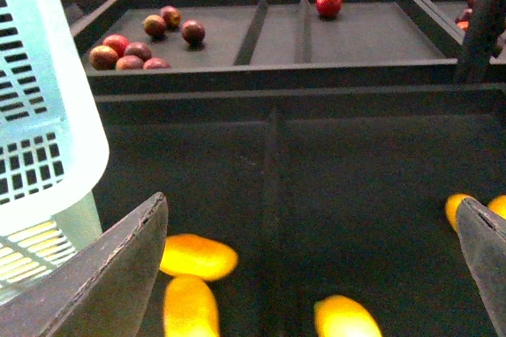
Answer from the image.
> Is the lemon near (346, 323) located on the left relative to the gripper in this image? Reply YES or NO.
NO
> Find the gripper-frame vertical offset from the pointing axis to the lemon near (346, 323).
0.306 metres down
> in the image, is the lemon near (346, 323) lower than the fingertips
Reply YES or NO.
YES
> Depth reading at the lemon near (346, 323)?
0.383 metres
